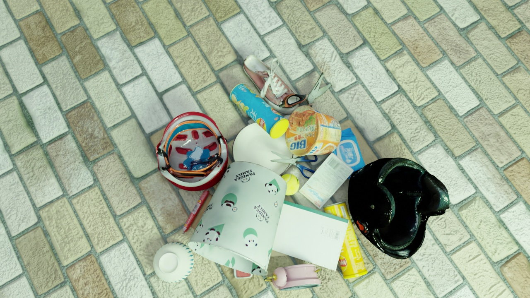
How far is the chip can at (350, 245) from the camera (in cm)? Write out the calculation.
Edges: (333, 203), (356, 277)
True span across the view ≈ 22.6 cm
Span in the image = √((356 - 333)² + (277 - 203)²) = 77 px
Focal length ≈ 380 px
Depth = focal length · true span / span in the image = 380 · 22.6 / 77 = 111.5 cm
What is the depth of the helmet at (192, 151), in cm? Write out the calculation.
Edges: (192, 111), (192, 191)
True span across the view ≈ 23.9 cm
Span in the image = 191 - 111 = 80 px
Depth = focal length · true span / span in the image = 380 · 23.9 / 80 = 113.5 cm
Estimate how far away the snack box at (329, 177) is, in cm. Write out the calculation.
Edges: (343, 161), (309, 200)
True span across the view ≈ 15.7 cm
Span in the image = √((343 - 309)² + (200 - 161)²) = 52 px
Depth = focal length · true span / span in the image = 380 · 15.7 / 52 = 114.7 cm
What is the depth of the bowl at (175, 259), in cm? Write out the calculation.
Edges: (152, 262), (193, 262)
True span across the view ≈ 11.8 cm
Span in the image = 193 - 152 = 41 px
Depth = focal length · true span / span in the image = 380 · 11.8 / 41 = 109.4 cm
